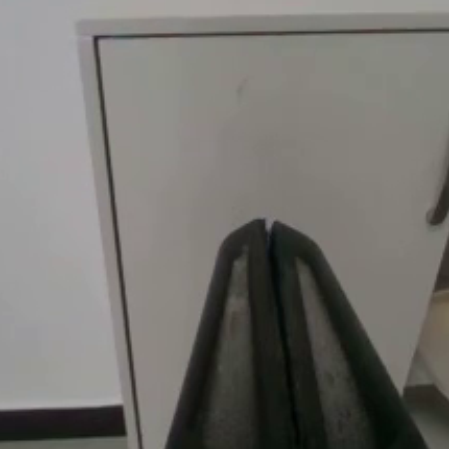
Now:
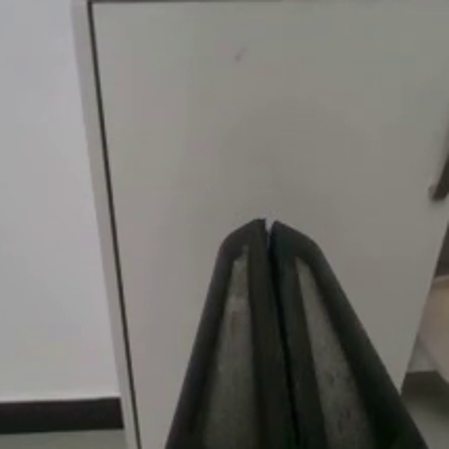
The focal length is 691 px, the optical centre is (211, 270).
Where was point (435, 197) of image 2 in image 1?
[432, 221]
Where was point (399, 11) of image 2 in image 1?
[397, 45]
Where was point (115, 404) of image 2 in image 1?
[118, 411]
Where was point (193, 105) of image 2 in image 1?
[196, 134]
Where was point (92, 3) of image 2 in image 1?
[98, 39]
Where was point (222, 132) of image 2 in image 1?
[224, 160]
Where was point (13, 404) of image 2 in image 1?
[17, 412]
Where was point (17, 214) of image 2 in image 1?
[23, 227]
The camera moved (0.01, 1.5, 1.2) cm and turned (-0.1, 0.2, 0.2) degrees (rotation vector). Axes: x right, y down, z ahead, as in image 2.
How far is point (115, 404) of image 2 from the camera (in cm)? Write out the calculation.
Match in image 1: (118, 411)
Lens distortion: small
Without the rotation = (118, 411) rotated by (0.1, -0.2, -0.2) degrees = (116, 410)
Shift in y = 410 - 404 = 6 px, too small to triangulate
Estimated depth ~ 105.0 cm
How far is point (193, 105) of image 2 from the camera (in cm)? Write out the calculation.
Match in image 1: (196, 134)
Lens distortion: small
Without the rotation = (196, 134) rotated by (0.1, -0.2, -0.2) degrees = (193, 133)
Shift in y = 133 - 105 = 28 px
Pixels from centre = 133 - 270 = -137 px
Depth = (focal length * move down - pixels from centre * move ahead) / shift = (691 * 1.5 - (-137) * 1.2) / 28 = (1036.5 - (-164.4)) / 28 = 1200.9 / 28 = 42.9 cm
